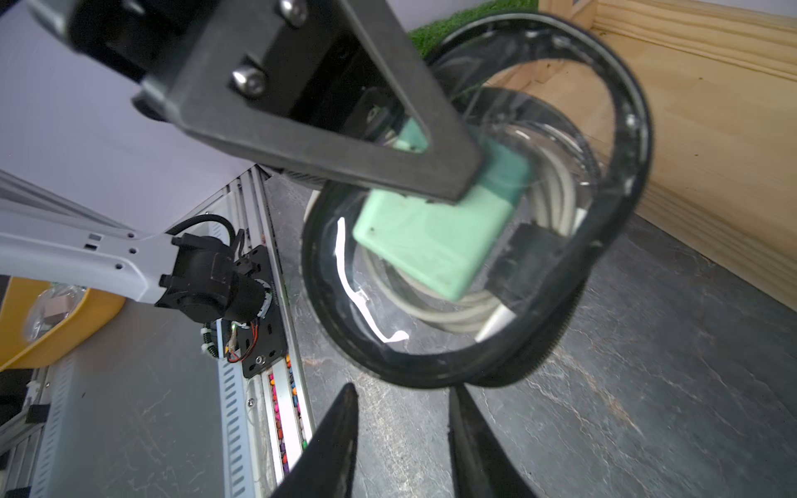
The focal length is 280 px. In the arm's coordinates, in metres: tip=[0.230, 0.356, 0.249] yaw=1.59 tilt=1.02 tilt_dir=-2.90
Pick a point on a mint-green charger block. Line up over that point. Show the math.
Mint-green charger block: at (431, 242)
Going straight down, the gripper lands at: (480, 409)
Error right in the picture ≈ 0.021 m (as if seen from straight overhead; perspective puts the point's pixel left of the landing spot)
Error up in the picture ≈ 0.038 m
Picture right, in the arm's axes = (cos(yaw), sin(yaw)) = (cos(1.59), sin(1.59)) = (-0.019, 1.000)
Picture up, in the arm's axes = (-sin(yaw), cos(yaw)) = (-1.000, -0.019)
Move = error right × picture right + error up × picture up = 0.021 × (-0.019, 1.000) + 0.038 × (-1.000, -0.019) = (-0.038, 0.020) m
New position = tip + move = (0.230, 0.356) + (-0.038, 0.020) = (0.192, 0.376) m
Length of the move = √((-0.038)² + 0.020²) = 0.043 m
Lined up before moving (within 0.02 m)? 0.043 ≥ 0.02, so no
